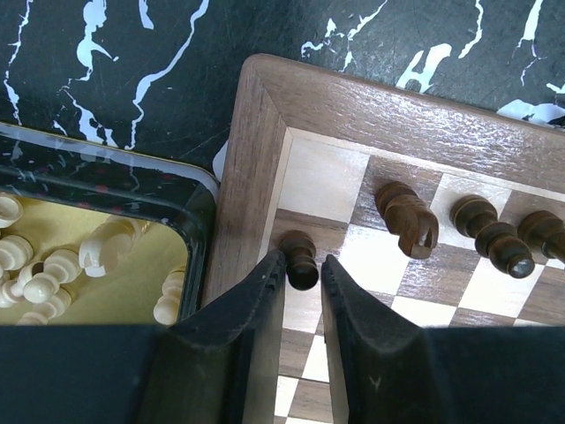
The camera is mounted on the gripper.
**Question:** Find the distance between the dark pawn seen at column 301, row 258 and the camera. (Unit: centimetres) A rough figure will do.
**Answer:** 14

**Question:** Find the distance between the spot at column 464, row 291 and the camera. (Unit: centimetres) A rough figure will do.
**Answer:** 17

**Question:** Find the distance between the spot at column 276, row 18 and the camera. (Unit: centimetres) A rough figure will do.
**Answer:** 15

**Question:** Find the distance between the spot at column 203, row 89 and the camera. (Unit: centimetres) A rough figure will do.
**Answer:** 16

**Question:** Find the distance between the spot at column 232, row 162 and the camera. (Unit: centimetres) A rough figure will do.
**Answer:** 15

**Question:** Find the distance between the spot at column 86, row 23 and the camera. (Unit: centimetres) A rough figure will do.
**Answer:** 16

